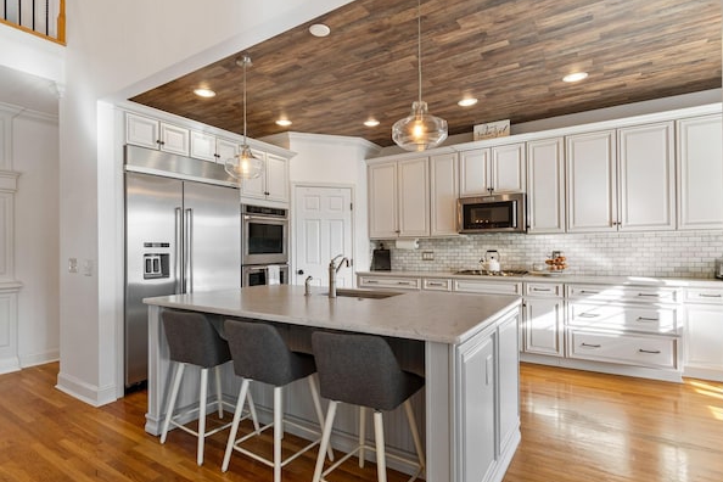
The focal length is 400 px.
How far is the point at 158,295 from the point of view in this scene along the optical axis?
3.39 metres

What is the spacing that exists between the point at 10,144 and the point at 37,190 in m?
0.49

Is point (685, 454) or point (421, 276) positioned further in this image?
point (421, 276)

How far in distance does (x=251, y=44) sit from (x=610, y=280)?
3.65 metres

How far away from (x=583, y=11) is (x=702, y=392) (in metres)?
3.10

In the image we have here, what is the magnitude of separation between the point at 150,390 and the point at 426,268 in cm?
363

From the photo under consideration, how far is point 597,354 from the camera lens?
12.6ft

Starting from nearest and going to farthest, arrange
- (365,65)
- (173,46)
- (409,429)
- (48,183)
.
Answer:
(409,429) → (173,46) → (365,65) → (48,183)

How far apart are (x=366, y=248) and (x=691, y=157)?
3.49m

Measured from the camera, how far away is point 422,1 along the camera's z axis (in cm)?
239

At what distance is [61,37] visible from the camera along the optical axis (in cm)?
338

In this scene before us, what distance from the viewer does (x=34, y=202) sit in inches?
159

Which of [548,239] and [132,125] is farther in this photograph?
[548,239]

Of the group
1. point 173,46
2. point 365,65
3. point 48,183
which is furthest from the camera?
point 48,183

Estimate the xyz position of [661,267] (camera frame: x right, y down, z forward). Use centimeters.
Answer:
(299, 26, 406)

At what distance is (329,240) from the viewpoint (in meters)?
5.09

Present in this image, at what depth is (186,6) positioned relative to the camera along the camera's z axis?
249 centimetres

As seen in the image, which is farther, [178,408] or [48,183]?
[48,183]

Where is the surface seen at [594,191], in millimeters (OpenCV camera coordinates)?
(2340, -495, 4072)

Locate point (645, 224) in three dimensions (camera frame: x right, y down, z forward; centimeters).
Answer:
(270, -16, 386)

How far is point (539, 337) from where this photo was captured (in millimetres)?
4069

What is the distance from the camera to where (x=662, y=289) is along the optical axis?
361cm

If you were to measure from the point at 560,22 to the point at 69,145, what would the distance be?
12.8 ft
